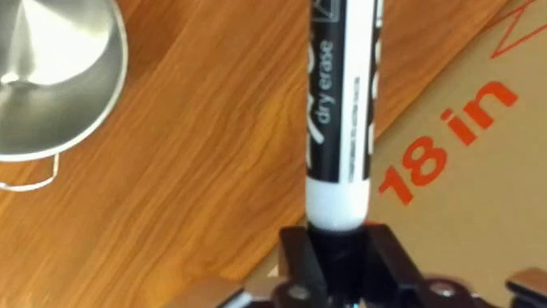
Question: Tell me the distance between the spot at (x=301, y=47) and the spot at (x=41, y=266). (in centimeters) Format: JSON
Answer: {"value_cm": 20.2}

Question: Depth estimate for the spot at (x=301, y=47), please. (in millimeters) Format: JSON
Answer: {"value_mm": 304}

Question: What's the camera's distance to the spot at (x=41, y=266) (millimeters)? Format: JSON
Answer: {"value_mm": 352}

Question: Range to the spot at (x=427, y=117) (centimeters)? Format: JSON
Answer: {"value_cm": 32.7}

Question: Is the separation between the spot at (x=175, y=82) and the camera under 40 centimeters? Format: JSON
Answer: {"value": true}

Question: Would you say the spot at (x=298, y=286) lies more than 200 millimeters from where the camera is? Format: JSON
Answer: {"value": false}

